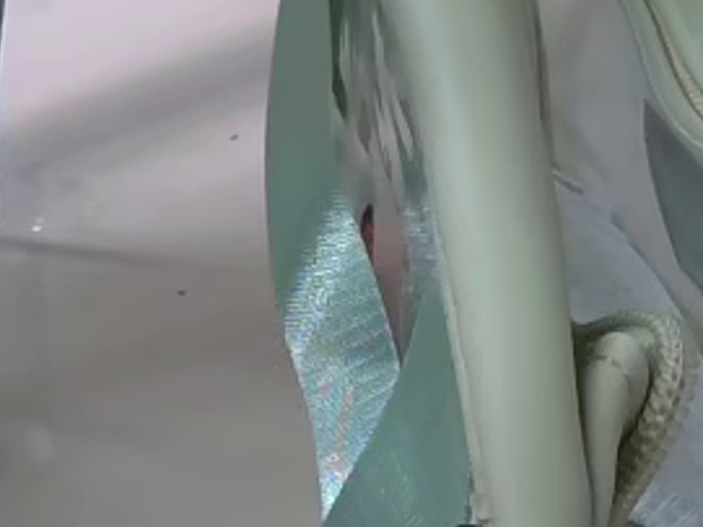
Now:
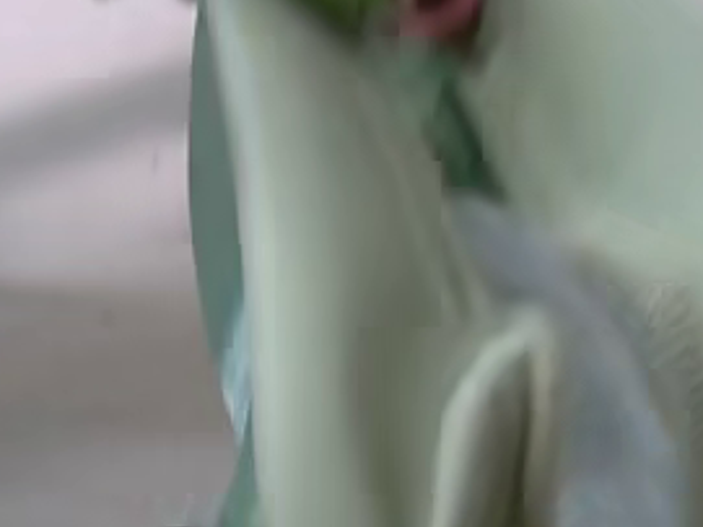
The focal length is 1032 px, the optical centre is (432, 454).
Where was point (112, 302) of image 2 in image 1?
[193, 273]
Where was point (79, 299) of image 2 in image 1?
[160, 269]
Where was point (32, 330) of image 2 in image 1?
[113, 299]
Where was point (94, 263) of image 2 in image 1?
[176, 233]
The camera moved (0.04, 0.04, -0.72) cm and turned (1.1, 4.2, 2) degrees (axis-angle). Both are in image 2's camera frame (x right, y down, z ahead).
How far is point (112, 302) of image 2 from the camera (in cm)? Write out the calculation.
In image 1: (193, 273)
Lens distortion: small
Without the rotation = (193, 273) rotated by (-1.1, -4.2, -2) degrees = (107, 300)
Shift in x = 107 - 112 = -5 px, too small to triangulate
Estimated depth ≈ 36.6 cm
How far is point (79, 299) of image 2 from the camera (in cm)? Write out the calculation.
In image 1: (160, 269)
Lens distortion: small
Without the rotation = (160, 269) rotated by (-1.1, -4.2, -2) degrees = (72, 297)
Shift in x = 72 - 79 = -7 px, too small to triangulate
Estimated depth ≈ 37.0 cm
